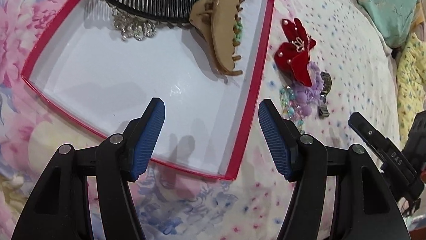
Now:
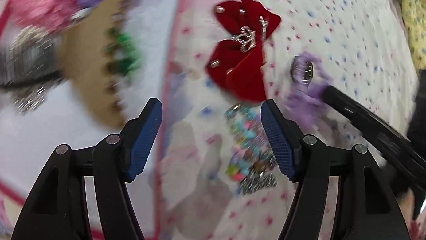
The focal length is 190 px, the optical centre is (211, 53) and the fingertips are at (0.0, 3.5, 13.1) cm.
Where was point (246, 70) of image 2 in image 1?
[298, 63]
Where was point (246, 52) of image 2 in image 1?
[299, 52]
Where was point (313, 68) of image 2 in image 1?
[331, 81]
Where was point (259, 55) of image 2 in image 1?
[307, 56]
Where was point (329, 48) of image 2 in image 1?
[341, 73]
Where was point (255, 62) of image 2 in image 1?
[304, 60]
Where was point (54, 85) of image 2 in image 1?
[166, 27]
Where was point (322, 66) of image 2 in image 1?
[335, 82]
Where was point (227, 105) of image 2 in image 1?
[281, 84]
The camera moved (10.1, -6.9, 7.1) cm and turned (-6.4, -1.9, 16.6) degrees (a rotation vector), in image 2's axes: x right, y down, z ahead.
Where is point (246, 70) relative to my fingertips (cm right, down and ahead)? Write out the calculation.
Match in image 1: (298, 63)
Lens distortion: too large to triangulate
Depth ≈ 18.4 cm
Right of the camera = (x − centre x) × depth / focal length = (246 − 211) × 18.4 / 190 = 3.4 cm
Down from the camera = (y − centre y) × depth / focal length = (70 − 53) × 18.4 / 190 = 1.6 cm
Offset = (right, down, depth) − fingertips = (3.4, 1.6, 18.4) − (0.0, 3.5, 13.1) = (3.4, -1.9, 5.3) cm
Would the fingertips close on that exact spot? no
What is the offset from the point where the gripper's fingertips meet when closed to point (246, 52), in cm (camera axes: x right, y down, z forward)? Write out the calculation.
Match in image 1: (299, 52)
Lens distortion: too large to triangulate
Depth ≈ 19.3 cm
Right of the camera = (x − centre x) × depth / focal length = (246 − 211) × 19.3 / 190 = 3.6 cm
Down from the camera = (y − centre y) × depth / focal length = (52 − 53) × 19.3 / 190 = -0.1 cm
Offset = (right, down, depth) − fingertips = (3.6, -0.1, 19.3) − (0.0, 3.5, 13.1) = (3.6, -3.6, 6.2) cm
Would the fingertips close on that exact spot? no
